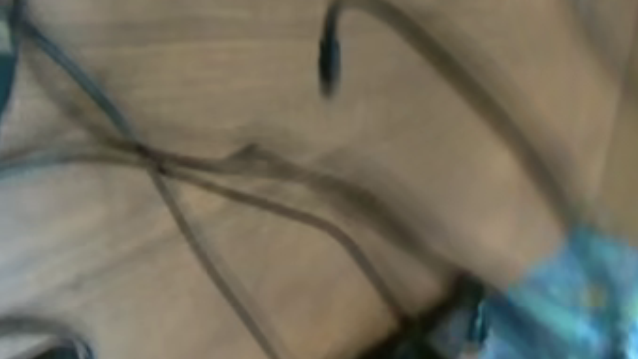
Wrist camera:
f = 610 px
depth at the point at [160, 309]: 36.0 cm
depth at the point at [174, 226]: 35.0 cm
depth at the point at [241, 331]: 41.7 cm
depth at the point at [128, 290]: 34.1 cm
